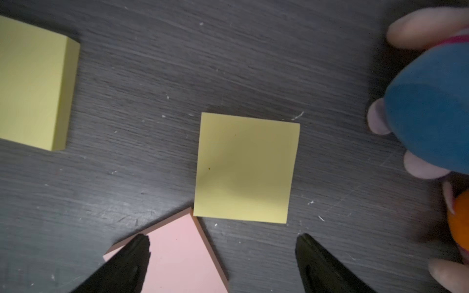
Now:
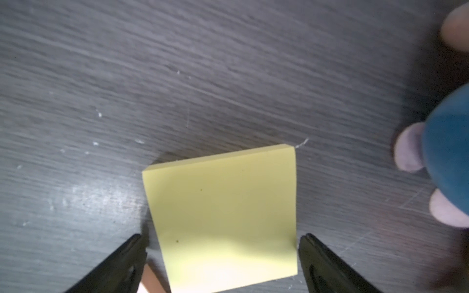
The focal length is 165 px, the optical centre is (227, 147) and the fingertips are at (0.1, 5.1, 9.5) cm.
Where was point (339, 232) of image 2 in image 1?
[333, 185]
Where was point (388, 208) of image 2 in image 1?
[370, 166]
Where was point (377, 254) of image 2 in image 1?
[368, 206]
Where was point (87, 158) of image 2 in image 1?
[157, 126]
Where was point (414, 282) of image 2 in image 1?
[404, 233]
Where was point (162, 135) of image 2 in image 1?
[205, 110]
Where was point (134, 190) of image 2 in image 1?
[185, 148]
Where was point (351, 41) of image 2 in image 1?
[327, 47]
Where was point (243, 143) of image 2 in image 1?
[258, 115]
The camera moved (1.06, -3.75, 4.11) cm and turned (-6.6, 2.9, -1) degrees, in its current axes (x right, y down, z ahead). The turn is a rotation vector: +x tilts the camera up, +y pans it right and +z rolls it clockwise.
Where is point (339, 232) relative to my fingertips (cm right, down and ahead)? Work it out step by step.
Same point in image 1: (333, 185)
Lens distortion: small
Without the rotation = (333, 185) rotated by (6.6, -2.9, 1) degrees = (319, 166)
Shift in y = 166 - 232 = -66 px
Pixels from centre = 166 - 147 = 19 px
Depth = (focal length * move down - pixels from centre * move ahead) / shift = (165 * (-3.75) - 19 * 4.11) / (-66) = (-618.75 - 78.09) / (-66) = -696.84 / (-66) = 10.6 cm
Right of the camera ~ 7.2 cm
Down from the camera ~ 5.2 cm
From the fingertips = (right, down, depth) - fingertips = (7.2, 5.2, 10.6) - (0.1, 5.1, 9.5) = (7.1, 0.1, 1.1) cm
Between the fingers? no
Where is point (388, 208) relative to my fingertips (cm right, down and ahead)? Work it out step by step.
Same point in image 1: (370, 166)
Lens distortion: small
Without the rotation = (370, 166) rotated by (6.6, -2.9, 1) degrees = (355, 149)
Shift in y = 149 - 208 = -59 px
Pixels from centre = 149 - 147 = 2 px
Depth = (focal length * move down - pixels from centre * move ahead) / shift = (165 * (-3.75) - 2 * 4.11) / (-59) = (-618.75 - 8.22) / (-59) = -626.97 / (-59) = 10.6 cm
Right of the camera ~ 10.4 cm
Down from the camera ~ 3.7 cm
From the fingertips = (right, down, depth) - fingertips = (10.4, 3.7, 10.6) - (0.1, 5.1, 9.5) = (10.3, -1.4, 1.1) cm
Between the fingers? no
